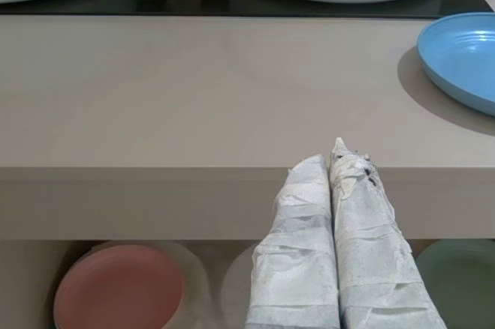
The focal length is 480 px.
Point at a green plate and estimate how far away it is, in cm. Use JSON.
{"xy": [478, 279], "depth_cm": 77.8}
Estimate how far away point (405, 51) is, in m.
0.51
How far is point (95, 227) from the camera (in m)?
0.42
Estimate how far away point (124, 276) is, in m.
0.78
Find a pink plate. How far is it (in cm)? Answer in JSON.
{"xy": [118, 300], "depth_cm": 75.0}
